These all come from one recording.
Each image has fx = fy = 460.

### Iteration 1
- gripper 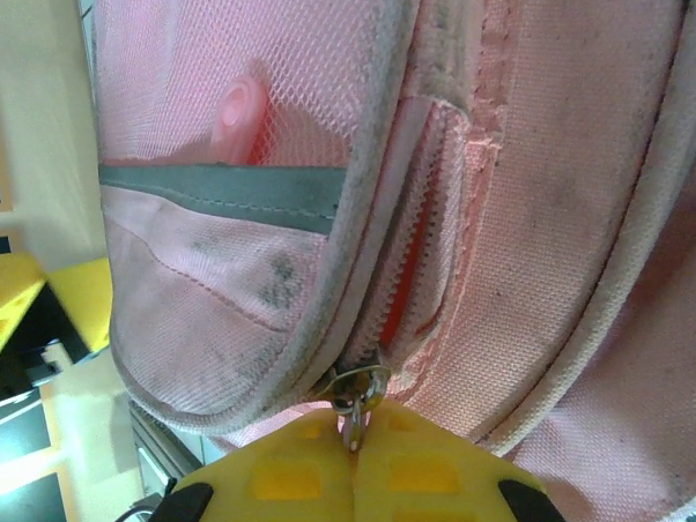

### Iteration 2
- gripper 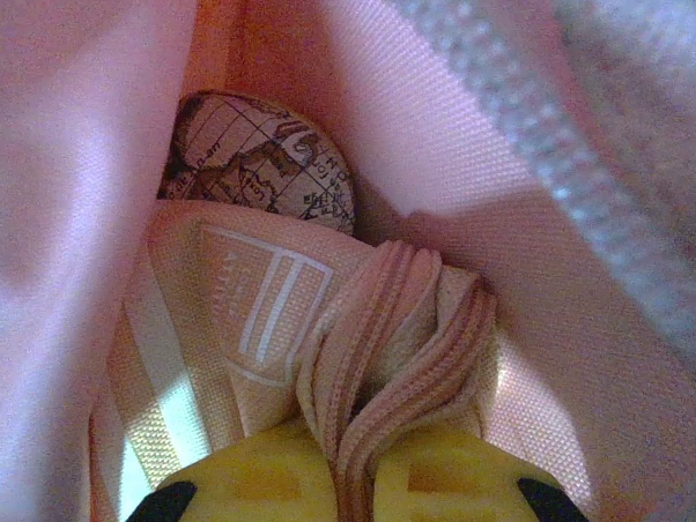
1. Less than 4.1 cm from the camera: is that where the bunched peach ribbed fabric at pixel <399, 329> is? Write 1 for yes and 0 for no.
0
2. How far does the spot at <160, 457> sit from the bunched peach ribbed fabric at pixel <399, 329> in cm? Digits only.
5.2
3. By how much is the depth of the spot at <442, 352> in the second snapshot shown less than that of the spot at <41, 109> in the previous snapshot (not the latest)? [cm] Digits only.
50.3
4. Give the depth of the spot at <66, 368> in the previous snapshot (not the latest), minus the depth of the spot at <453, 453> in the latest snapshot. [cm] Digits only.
20.7
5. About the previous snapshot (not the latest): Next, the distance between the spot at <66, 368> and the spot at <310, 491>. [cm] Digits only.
27.6
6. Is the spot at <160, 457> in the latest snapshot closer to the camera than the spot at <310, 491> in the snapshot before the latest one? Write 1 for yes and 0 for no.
0
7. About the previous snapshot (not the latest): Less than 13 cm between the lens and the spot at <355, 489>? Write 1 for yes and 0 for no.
1
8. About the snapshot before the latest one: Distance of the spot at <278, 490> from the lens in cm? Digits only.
6.6
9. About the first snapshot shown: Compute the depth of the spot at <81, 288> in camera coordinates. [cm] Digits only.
27.4
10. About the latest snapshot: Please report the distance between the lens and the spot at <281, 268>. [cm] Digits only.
8.0
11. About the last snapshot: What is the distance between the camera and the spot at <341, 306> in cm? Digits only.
7.6
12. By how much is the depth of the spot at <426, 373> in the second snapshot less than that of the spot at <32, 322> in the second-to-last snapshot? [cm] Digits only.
20.2
